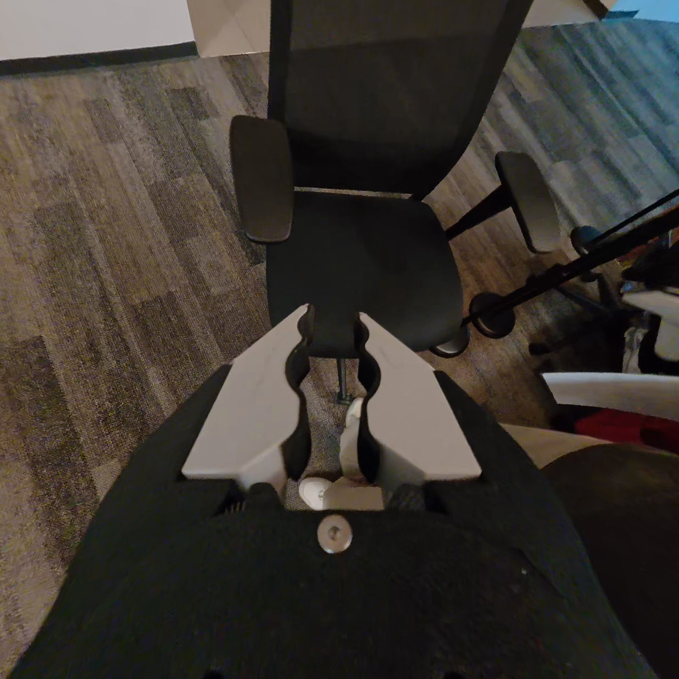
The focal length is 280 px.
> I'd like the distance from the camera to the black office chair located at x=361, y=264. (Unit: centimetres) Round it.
73 cm
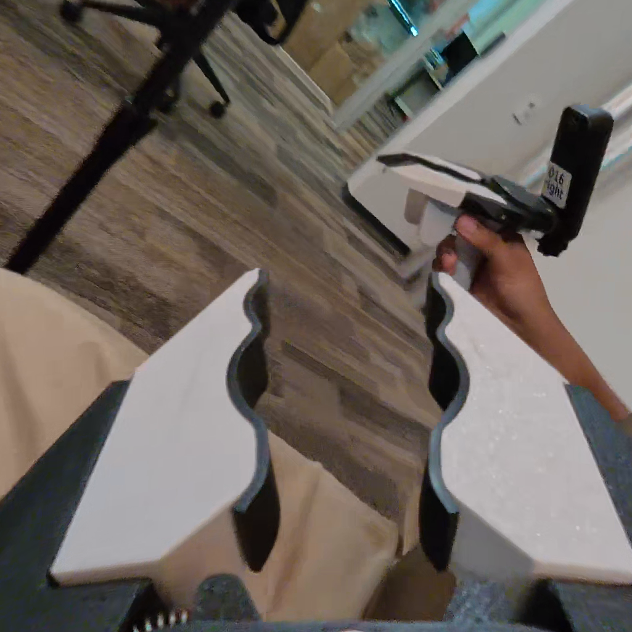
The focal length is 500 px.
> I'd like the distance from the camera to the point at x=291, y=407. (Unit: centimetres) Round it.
147 cm
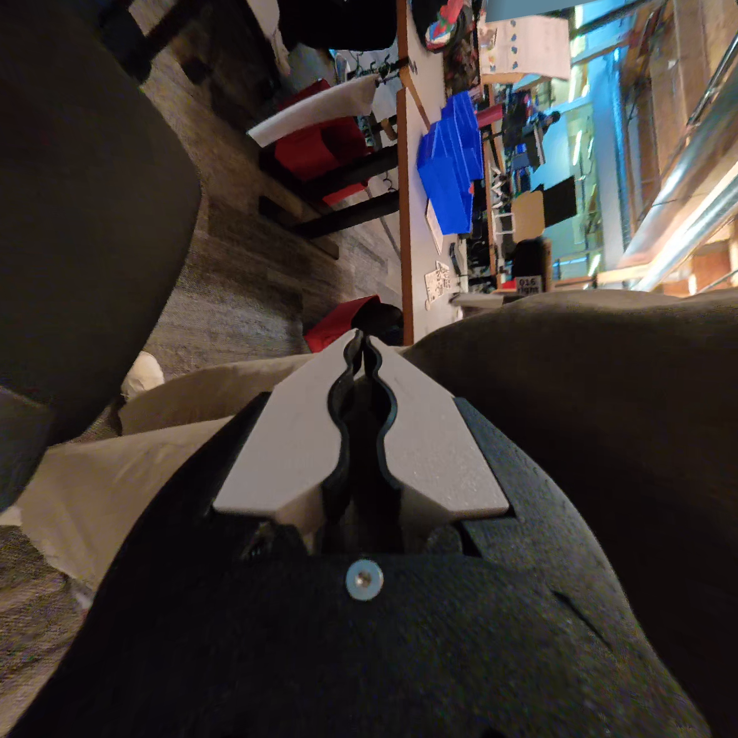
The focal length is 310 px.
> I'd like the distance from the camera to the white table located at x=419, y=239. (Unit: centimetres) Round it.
94 cm
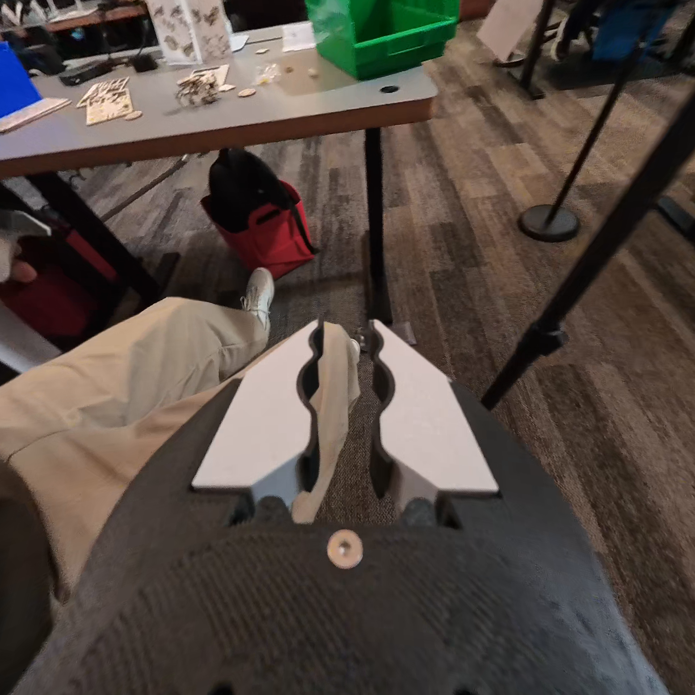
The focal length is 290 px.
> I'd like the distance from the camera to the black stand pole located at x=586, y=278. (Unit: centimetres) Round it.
29 cm
